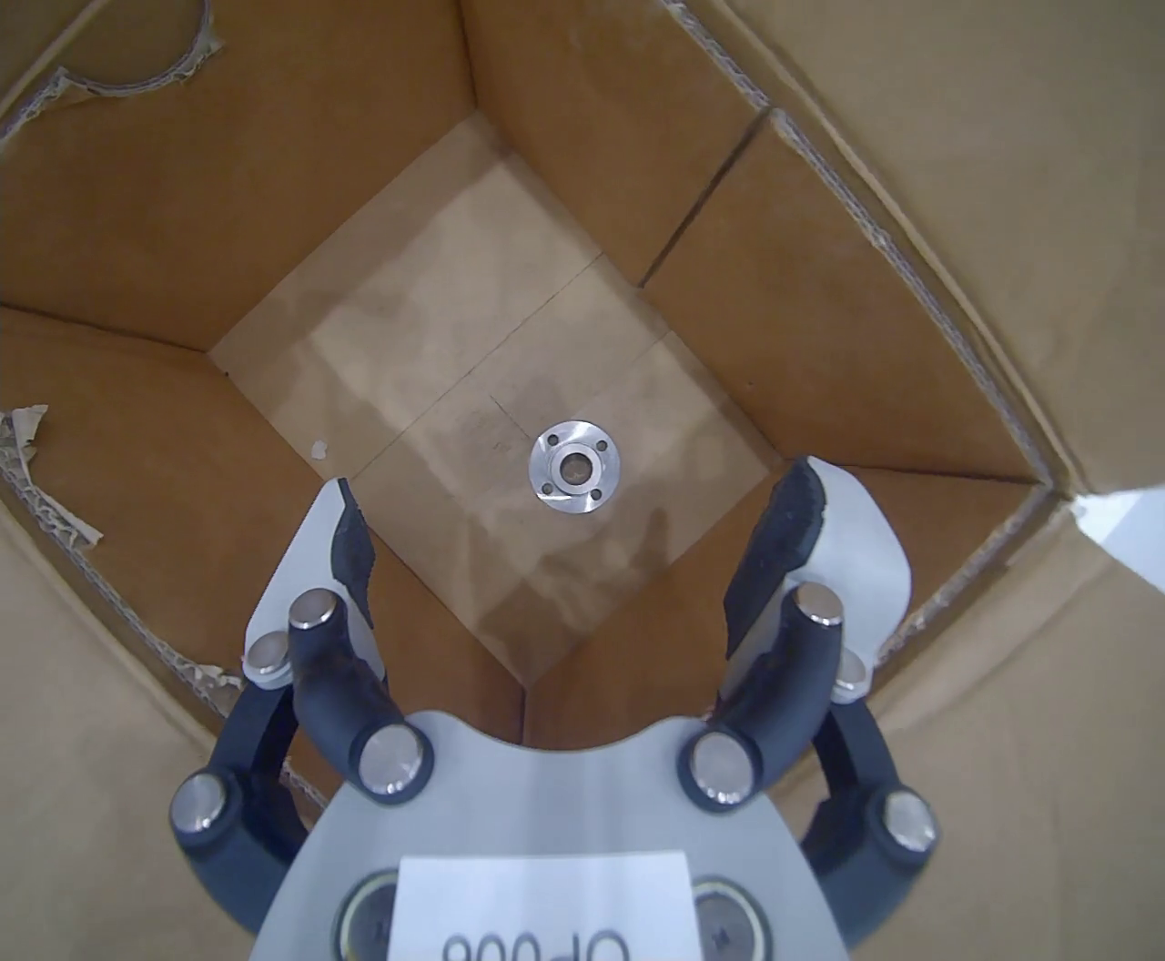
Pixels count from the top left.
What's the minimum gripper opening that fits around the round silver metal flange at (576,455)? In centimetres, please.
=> Looks like 5.5 centimetres.
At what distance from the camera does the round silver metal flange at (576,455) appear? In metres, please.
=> I'd estimate 0.256 metres.
